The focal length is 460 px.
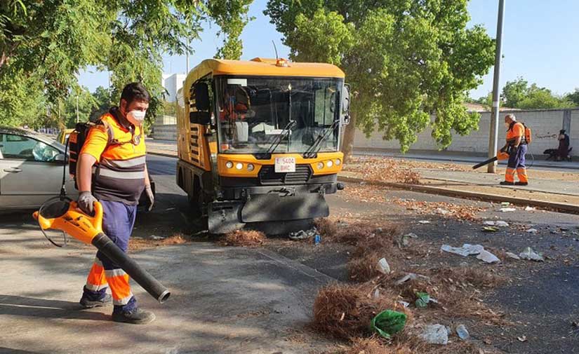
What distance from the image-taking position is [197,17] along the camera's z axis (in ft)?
29.8

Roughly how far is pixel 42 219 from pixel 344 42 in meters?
13.3

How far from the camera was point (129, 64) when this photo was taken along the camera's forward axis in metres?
9.45

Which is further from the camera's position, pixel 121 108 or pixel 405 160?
pixel 405 160

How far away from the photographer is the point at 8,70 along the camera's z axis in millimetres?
8953

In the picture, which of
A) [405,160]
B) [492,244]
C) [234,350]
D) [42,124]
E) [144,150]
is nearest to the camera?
[234,350]

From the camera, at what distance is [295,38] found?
16375 mm

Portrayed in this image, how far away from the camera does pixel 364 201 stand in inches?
418

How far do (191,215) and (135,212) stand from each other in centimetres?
507

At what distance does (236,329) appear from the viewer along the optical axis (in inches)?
147

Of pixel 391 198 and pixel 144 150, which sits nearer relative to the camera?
pixel 144 150

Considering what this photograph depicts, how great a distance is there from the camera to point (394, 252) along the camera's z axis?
598cm

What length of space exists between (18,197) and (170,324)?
5.31 m

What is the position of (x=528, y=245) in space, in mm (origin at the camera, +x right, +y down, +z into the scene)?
(3346, 964, 6457)

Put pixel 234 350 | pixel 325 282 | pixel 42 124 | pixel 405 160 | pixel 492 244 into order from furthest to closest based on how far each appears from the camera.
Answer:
1. pixel 42 124
2. pixel 405 160
3. pixel 492 244
4. pixel 325 282
5. pixel 234 350

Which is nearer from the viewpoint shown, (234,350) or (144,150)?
(234,350)

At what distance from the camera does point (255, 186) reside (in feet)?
22.3

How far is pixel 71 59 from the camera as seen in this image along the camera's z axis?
23.4 feet

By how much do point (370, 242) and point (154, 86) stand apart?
20.7 ft

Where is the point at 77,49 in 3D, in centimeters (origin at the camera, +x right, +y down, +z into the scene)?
(-319, -192, 693)

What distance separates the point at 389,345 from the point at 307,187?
396 centimetres

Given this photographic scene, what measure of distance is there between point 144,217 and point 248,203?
3.15m

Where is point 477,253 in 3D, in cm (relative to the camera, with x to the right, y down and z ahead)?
(244, 99, 597)
